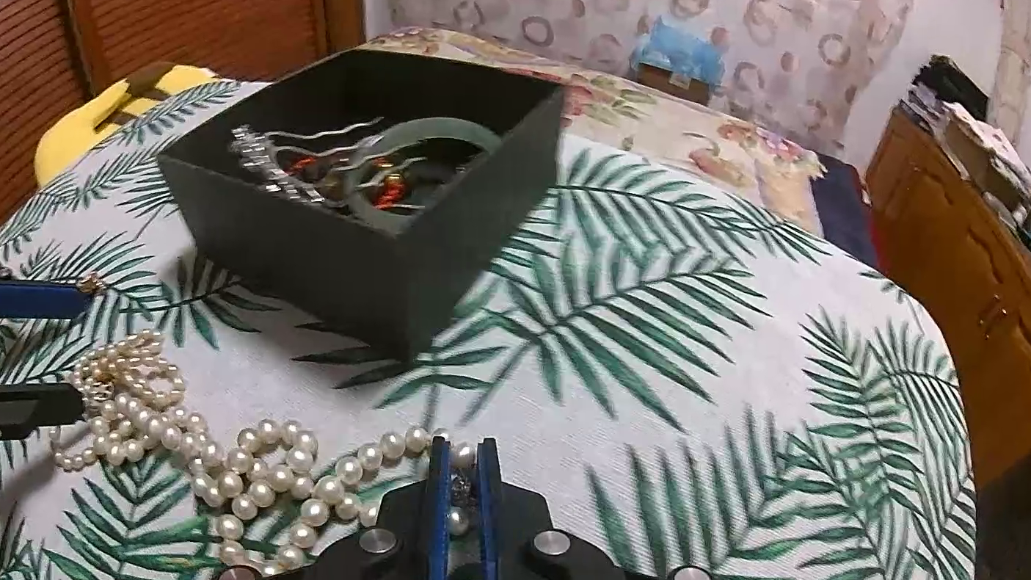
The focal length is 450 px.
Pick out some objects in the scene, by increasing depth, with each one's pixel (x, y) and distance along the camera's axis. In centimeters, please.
black box: [393, 294], 12.3 cm
silver rhinestone jewelry: [259, 153], 14.5 cm
jade bangle: [408, 133], 19.6 cm
blue plastic bag: [680, 52], 139.0 cm

